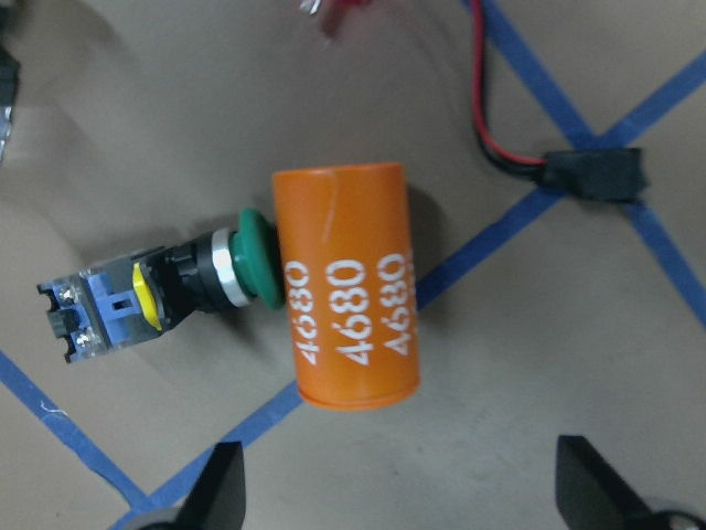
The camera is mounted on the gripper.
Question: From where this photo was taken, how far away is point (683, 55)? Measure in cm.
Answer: 19.8 centimeters

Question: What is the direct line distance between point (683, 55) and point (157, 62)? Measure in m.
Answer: 0.202 meters

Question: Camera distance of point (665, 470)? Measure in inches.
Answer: 9.0 inches

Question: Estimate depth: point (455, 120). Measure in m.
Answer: 0.200 meters

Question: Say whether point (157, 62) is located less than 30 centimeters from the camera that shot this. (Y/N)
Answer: Y

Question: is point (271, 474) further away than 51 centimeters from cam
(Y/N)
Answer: N

